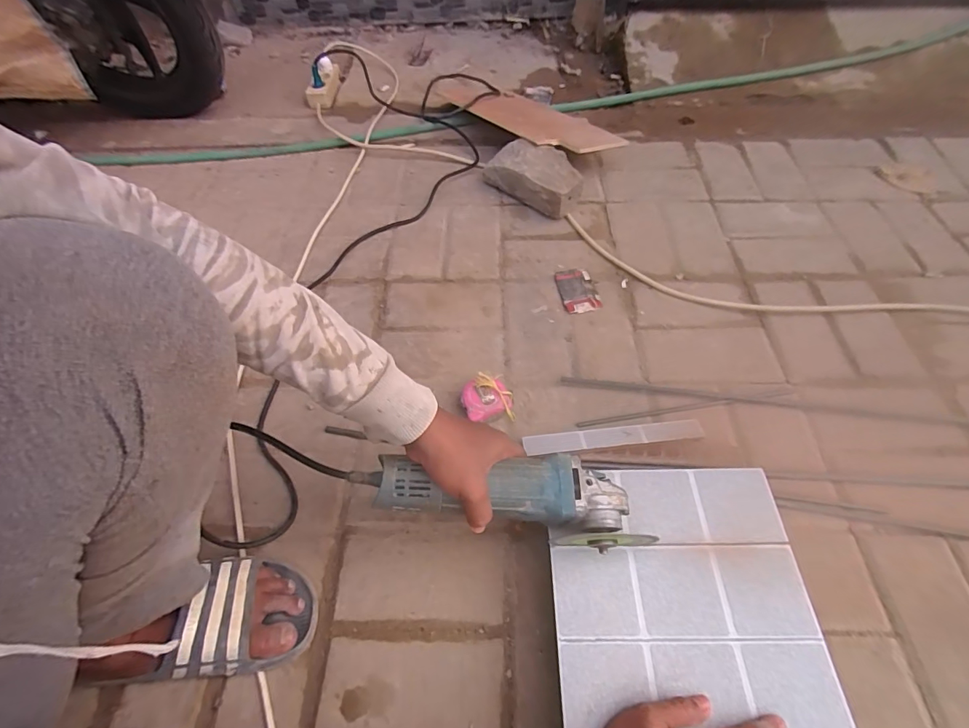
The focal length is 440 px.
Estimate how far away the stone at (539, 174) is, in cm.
88.6
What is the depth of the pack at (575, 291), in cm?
77.6
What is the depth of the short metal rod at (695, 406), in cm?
63.6
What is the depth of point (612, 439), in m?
0.605
